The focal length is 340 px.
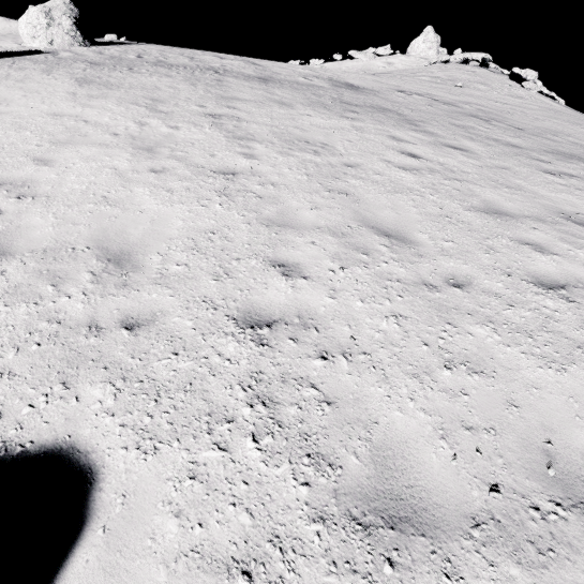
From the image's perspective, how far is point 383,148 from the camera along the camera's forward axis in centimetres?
898

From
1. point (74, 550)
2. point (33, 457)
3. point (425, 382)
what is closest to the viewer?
point (74, 550)

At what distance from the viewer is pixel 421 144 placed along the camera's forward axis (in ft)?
31.8

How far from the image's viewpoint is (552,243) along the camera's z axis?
19.3 ft

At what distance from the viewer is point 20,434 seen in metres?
2.79

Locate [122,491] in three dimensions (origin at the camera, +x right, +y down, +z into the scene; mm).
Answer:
(-1284, 1510, 2541)

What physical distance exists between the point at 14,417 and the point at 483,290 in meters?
5.41

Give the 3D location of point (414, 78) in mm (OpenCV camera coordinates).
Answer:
(8139, -14263, 23363)

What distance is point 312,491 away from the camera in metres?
2.64

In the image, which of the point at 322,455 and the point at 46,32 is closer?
the point at 322,455

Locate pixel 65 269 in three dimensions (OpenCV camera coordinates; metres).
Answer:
(-2.97, -0.29, 4.40)

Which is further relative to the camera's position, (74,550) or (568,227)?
(568,227)

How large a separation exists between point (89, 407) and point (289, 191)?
493cm

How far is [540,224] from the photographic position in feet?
21.1

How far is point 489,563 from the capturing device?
2.40 meters

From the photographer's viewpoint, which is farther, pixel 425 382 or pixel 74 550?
pixel 425 382

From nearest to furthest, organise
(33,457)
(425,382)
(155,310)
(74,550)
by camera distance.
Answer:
(74,550)
(33,457)
(425,382)
(155,310)

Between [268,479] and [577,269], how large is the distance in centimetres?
550

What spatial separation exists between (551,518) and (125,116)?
1137 centimetres

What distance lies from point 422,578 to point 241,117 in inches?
421

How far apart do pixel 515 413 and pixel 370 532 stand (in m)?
1.85

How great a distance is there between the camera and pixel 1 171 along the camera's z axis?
6.32m

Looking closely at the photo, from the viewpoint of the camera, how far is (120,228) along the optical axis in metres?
5.18
